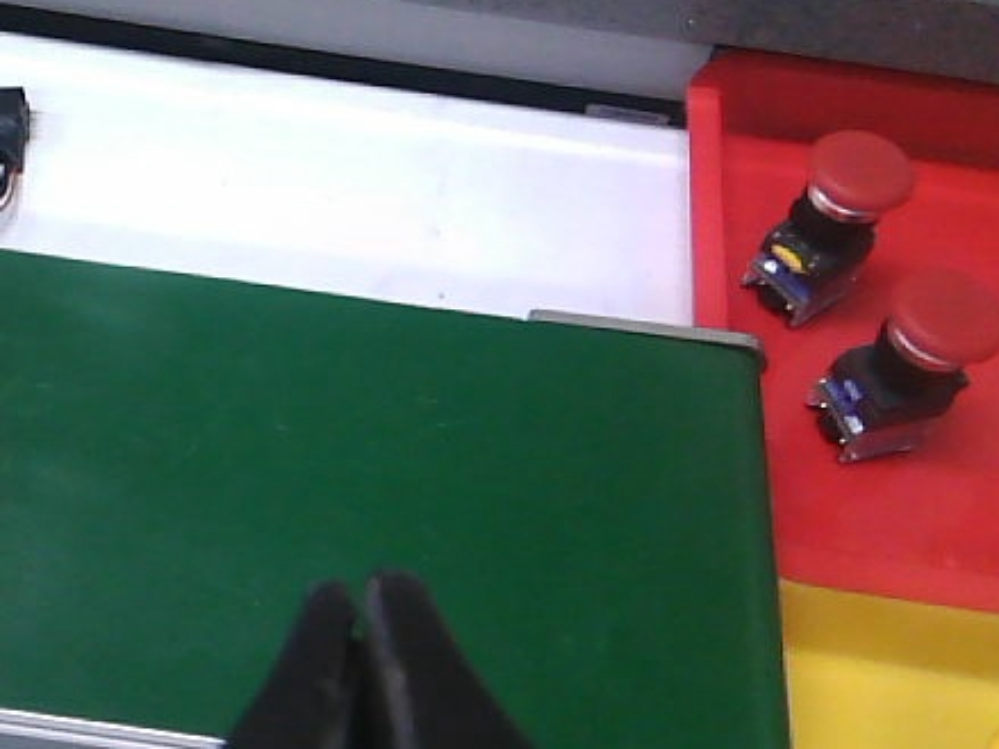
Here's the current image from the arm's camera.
the way the red tray at 927,524 has to move sideways to be horizontally centred in the shot: left.
The red tray at 927,524 is the target; the vertical direction the yellow tray at 902,688 needs to travel in the image is up.
As viewed by the camera, the yellow tray at 902,688 sits, relative to the gripper fingers, on the right.
